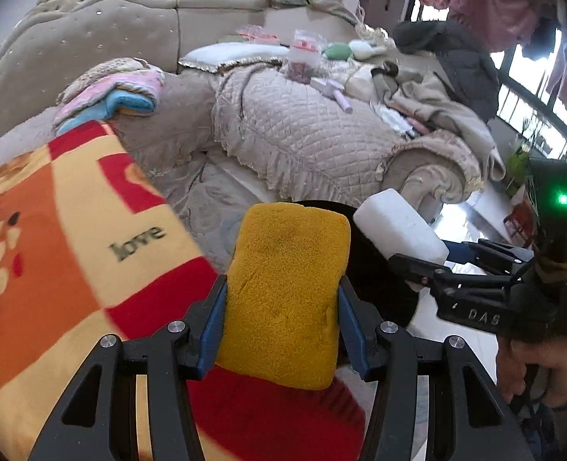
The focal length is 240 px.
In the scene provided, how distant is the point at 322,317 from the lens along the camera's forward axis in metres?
0.105

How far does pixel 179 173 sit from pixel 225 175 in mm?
222

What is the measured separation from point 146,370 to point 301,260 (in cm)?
8.6

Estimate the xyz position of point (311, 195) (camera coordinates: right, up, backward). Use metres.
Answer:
(0.096, 0.119, -0.815)

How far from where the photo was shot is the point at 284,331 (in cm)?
10.1

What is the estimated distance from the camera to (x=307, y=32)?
2.706 feet

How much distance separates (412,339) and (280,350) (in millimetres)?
57

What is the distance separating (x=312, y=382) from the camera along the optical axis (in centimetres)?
9.2

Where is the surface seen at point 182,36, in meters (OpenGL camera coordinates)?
(-0.667, 1.276, -1.088)

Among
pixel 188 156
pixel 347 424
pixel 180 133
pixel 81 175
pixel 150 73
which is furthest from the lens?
pixel 188 156

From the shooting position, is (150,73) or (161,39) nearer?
(150,73)

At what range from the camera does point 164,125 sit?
87.1 cm

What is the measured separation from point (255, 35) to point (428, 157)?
1356 mm

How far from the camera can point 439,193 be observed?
0.507 meters

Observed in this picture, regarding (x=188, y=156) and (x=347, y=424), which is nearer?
(x=347, y=424)

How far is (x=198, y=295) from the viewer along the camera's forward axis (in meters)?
0.183

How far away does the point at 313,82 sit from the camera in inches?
35.90

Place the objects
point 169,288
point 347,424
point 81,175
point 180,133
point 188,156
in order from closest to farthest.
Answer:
point 347,424 < point 169,288 < point 81,175 < point 180,133 < point 188,156

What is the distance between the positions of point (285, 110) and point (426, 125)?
1.744ft

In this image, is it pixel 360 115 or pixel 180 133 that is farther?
pixel 180 133

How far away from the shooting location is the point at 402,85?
834mm

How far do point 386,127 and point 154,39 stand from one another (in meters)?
1.421

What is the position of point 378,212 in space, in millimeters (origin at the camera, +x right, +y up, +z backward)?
(78, 14, -186)
